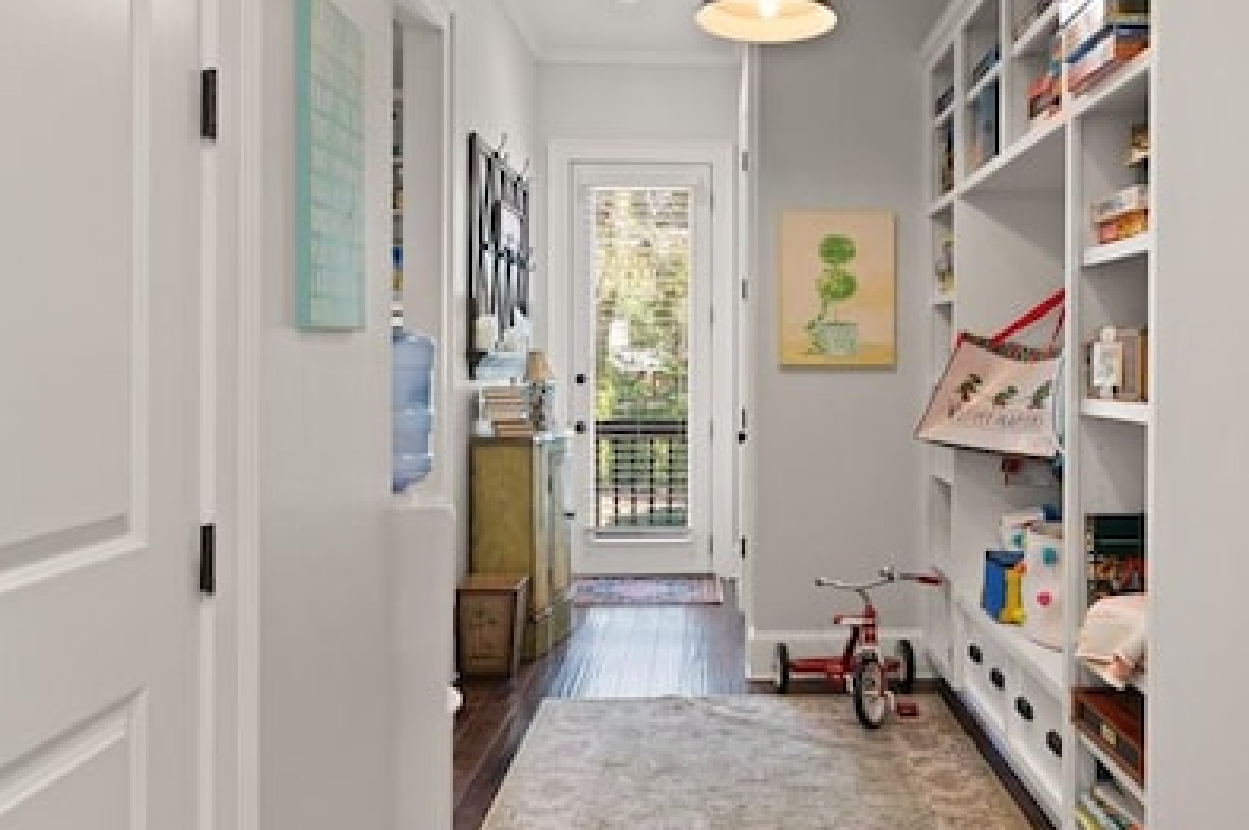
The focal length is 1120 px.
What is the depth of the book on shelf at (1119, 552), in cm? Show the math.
Endpoints: (1115, 513), (1115, 595)
Physical size ≈ 17.7 cm
Size in pixels = 595 - 513 = 82 px
Distance = focal length × physical size / size in pixels = 1120 × 17.7 / 82 = 241.8 cm
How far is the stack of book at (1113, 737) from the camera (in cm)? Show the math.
Endpoints: (1135, 691), (1135, 784)
Physical size ≈ 19.0 cm
Size in pixels = 784 - 691 = 93 px
Distance = focal length × physical size / size in pixels = 1120 × 19.0 / 93 = 228.8 cm
